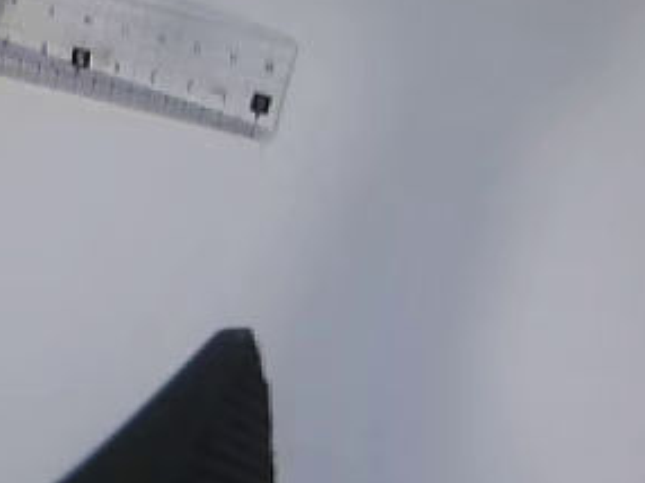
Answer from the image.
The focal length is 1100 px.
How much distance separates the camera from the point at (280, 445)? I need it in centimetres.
Roughly 33.4cm.
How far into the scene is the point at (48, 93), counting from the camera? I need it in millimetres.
Roughly 326mm from the viewpoint.
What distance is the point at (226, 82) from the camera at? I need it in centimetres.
Around 31.2cm.
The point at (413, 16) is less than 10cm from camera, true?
no
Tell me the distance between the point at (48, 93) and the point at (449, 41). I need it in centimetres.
About 11.5cm, straight-line.
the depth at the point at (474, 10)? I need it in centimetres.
I'd estimate 29.5cm.
